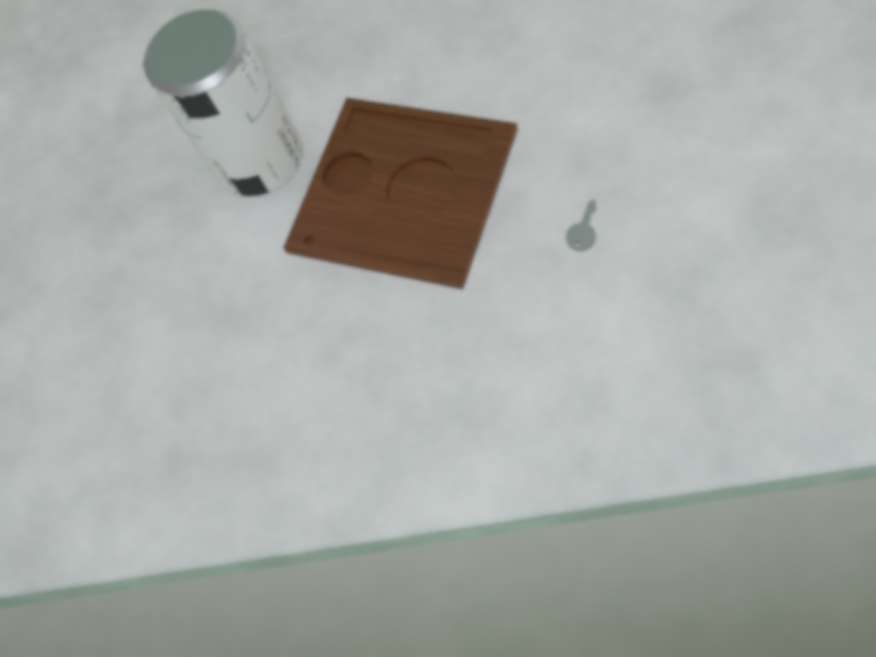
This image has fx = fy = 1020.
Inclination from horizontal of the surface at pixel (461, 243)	0°
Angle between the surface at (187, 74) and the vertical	90°
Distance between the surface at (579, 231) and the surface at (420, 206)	10.8 cm
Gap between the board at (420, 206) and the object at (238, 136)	1.5 cm
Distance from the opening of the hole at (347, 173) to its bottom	0.7 cm
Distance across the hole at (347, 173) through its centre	3.5 cm
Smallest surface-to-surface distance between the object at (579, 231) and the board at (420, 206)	5.4 cm
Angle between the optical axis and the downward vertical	27°
